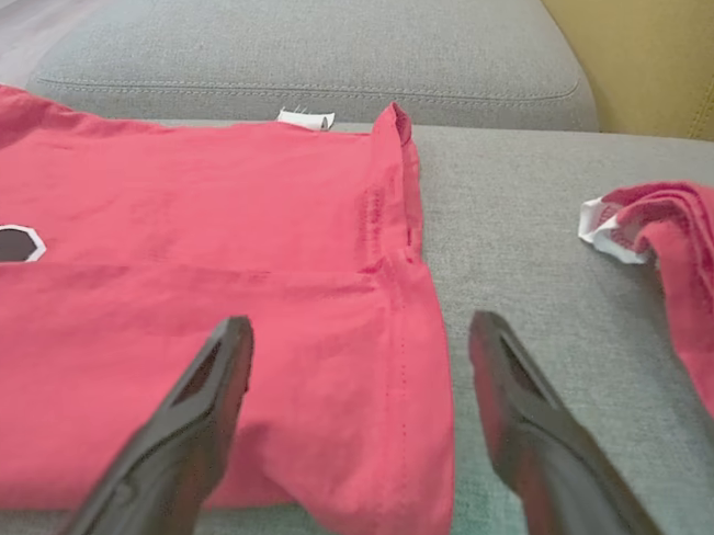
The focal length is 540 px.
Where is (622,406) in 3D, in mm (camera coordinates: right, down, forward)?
(79, 41, 159)

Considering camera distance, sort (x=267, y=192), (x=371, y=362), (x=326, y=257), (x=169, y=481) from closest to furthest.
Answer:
(x=169, y=481)
(x=371, y=362)
(x=326, y=257)
(x=267, y=192)

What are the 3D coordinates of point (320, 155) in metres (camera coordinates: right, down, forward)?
(-0.018, -0.055, 0.269)

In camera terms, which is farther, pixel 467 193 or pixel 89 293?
pixel 467 193

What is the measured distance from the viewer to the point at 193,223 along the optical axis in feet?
0.707

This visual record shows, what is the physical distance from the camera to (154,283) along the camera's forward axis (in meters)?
0.171

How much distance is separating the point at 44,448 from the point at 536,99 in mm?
446

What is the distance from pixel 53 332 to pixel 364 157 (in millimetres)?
159

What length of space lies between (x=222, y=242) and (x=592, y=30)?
0.567 meters

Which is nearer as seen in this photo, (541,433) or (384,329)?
(541,433)

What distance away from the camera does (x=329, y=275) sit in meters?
0.179

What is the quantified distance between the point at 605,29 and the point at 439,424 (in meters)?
0.579

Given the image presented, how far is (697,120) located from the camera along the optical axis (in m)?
0.445

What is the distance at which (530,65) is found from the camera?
0.484 m

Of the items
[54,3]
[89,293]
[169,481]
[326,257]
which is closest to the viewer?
[169,481]

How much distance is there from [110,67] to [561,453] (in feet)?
1.703

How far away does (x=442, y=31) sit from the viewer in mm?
511

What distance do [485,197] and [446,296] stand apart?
77 millimetres

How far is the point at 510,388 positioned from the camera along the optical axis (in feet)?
0.277

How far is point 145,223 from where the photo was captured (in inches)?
8.39

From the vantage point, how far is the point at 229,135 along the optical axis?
290 mm

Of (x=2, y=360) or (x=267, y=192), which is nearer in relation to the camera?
(x=2, y=360)

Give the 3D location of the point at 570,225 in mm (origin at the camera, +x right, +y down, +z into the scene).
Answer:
(92, -18, 233)
